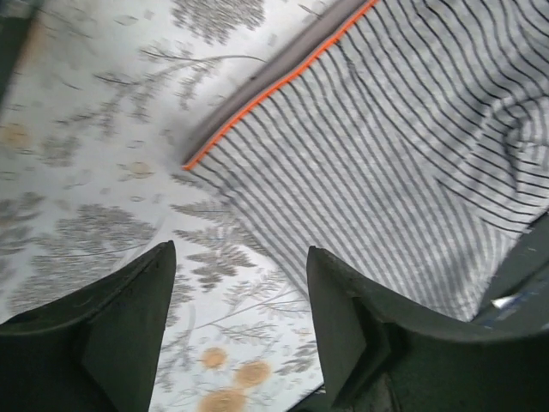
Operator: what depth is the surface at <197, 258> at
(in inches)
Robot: It's about 9.5 in away.
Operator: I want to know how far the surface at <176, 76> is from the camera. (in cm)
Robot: The depth is 19.3 cm.
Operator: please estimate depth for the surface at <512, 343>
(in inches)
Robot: About 1.7 in.
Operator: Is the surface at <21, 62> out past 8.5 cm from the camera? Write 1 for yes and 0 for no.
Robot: 1
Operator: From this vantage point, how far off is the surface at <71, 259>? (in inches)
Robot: It's 8.6 in away.
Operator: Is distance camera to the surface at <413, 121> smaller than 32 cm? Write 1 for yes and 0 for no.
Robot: 1
